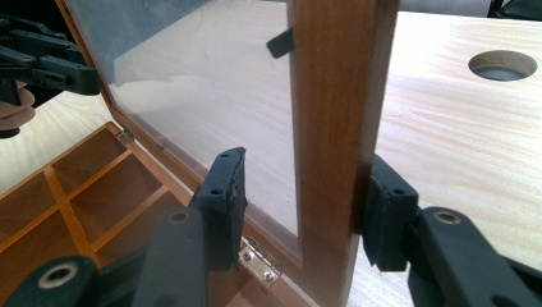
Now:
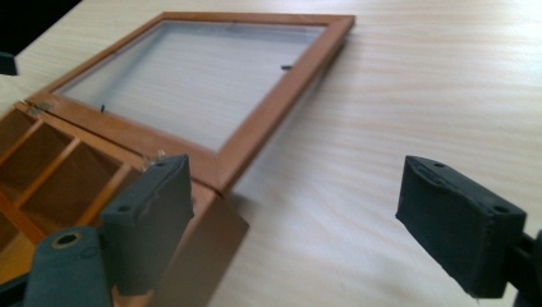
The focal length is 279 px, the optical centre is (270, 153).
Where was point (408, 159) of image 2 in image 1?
on the gripper
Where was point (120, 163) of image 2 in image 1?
hidden
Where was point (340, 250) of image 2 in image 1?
out of view
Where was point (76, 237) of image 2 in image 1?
on the gripper
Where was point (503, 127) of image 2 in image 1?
out of view
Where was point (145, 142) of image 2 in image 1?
hidden
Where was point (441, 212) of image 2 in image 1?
on the gripper
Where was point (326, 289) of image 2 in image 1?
out of view
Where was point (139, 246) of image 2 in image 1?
on the gripper
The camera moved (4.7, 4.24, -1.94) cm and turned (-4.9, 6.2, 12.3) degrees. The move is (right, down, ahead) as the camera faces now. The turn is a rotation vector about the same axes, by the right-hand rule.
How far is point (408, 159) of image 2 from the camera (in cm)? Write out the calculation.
Same point in image 1: it moves with the camera, so can't triangulate
Depth by eye: about 9.1 cm
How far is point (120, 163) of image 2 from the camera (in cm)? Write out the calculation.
Same point in image 1: hidden, so can't triangulate
Depth by eye: about 17.5 cm
